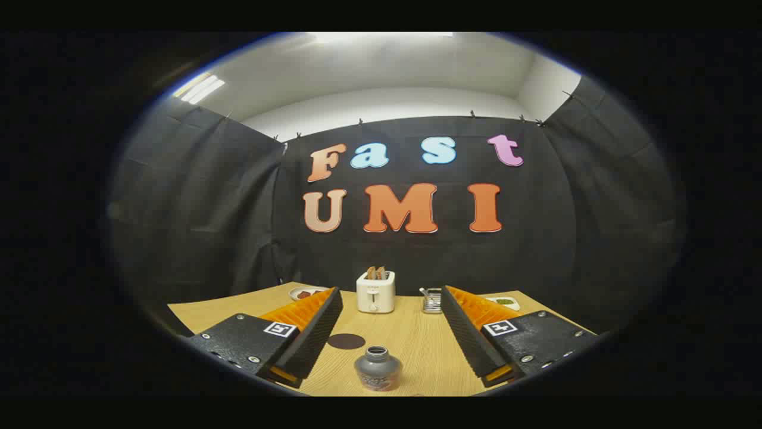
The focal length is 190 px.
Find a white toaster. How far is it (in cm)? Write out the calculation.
Pixel: (375, 292)
Edges: (356, 293), (395, 291)
Apparent span = sqrt((395 - 356)^2 + (293 - 291)^2) = 39 px
Real span ≈ 13.5 cm
Distance = focal length * real span / apparent span = 190 * 13.5 / 39 = 65.8 cm
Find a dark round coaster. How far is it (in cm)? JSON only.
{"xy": [346, 341], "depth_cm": 44.3}
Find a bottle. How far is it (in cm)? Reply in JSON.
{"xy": [377, 368], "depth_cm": 25.2}
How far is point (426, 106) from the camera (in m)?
1.290
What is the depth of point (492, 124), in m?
0.851
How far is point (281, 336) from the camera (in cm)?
6.4
